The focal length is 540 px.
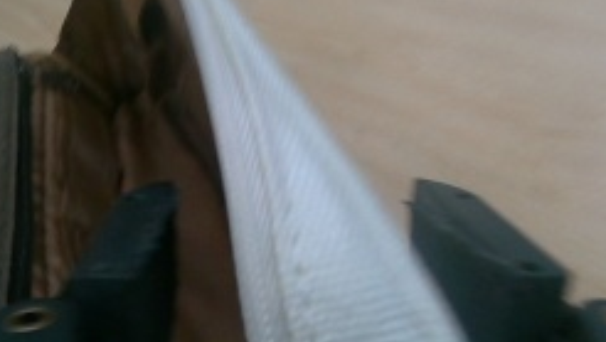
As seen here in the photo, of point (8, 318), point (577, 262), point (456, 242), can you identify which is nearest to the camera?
point (8, 318)

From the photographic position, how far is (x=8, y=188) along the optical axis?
14.1 cm

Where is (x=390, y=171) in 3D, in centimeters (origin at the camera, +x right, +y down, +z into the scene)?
(3.2, 0.0, 20.8)

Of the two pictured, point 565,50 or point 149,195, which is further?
point 565,50

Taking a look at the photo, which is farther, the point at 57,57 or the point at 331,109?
the point at 331,109

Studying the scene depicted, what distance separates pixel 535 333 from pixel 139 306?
0.175 ft

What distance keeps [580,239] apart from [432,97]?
0.084m

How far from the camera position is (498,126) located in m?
0.219

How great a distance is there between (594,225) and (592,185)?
1.8 centimetres

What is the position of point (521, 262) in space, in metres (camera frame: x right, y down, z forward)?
(0.029, 0.012, 0.075)

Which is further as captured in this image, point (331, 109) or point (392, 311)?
point (331, 109)

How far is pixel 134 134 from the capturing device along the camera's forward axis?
0.705 ft

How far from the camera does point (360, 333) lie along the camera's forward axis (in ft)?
0.243

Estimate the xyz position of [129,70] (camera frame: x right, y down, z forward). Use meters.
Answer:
(-0.073, -0.042, 0.219)

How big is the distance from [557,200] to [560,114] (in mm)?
46

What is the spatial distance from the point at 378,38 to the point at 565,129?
0.320 feet

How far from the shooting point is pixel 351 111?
23.5 cm

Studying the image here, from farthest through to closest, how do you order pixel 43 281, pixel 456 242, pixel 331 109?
pixel 331 109
pixel 43 281
pixel 456 242

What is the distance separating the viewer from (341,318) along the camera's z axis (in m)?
0.075

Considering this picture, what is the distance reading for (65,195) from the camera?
0.495 feet

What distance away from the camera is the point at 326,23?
0.286m

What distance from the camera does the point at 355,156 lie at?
8.47 inches

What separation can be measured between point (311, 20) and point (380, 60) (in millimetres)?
53
